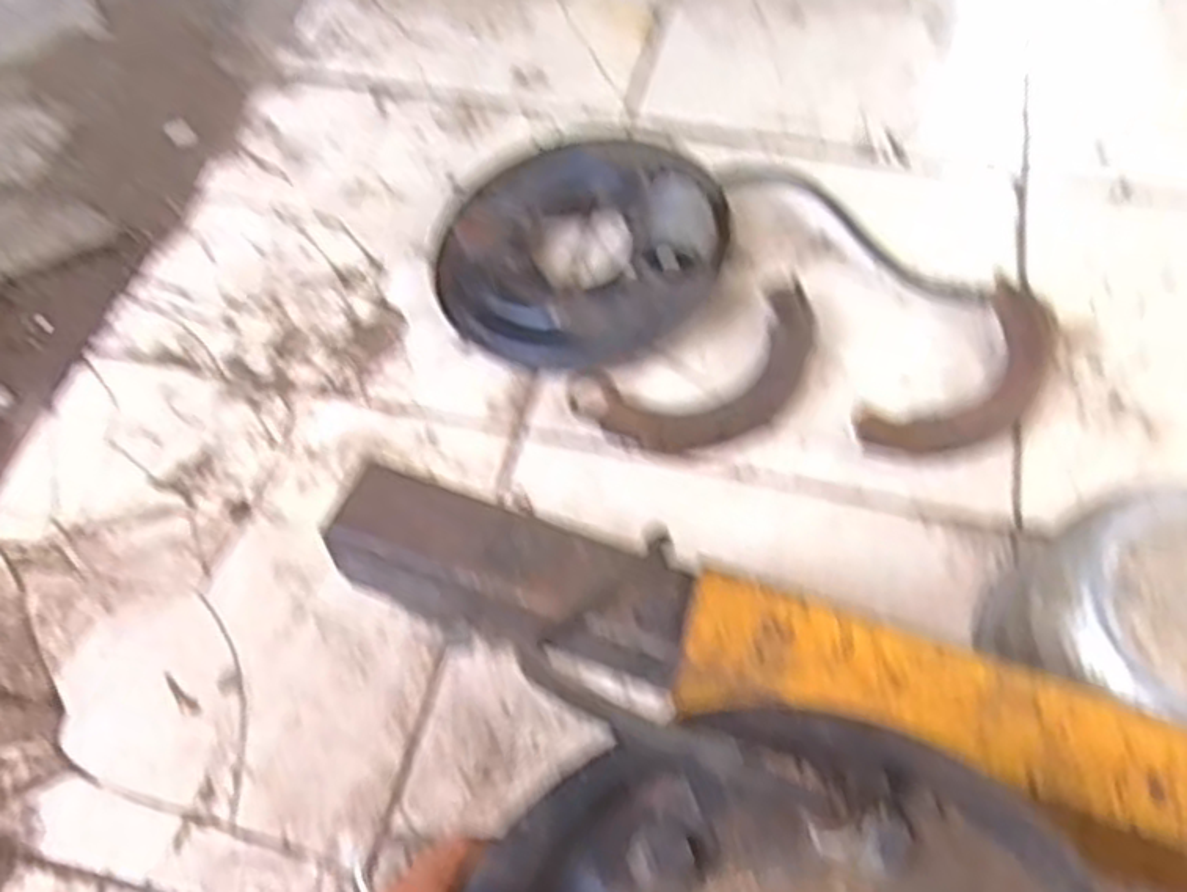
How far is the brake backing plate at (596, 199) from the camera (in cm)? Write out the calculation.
Opposite edges: (436, 255), (726, 254)
Actual span across the line of sight ≈ 26.5 cm
Span in the image = √((726 − 436)² + (255 − 254)²) = 290 px
Focal length ≈ 1030 px
Distance from the camera = focal length × actual span ÷ span in the image = 1030 × 26.5 ÷ 290 = 94.1 cm
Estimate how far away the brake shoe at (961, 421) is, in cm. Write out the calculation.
Opposite edges: (872, 445), (1033, 294)
Actual span across the line of sight ≈ 18.7 cm
Span in the image = √((1033 − 872)² + (445 − 294)²) = 221 px
Distance from the camera = focal length × actual span ÷ span in the image = 1030 × 18.7 ÷ 221 = 87.2 cm
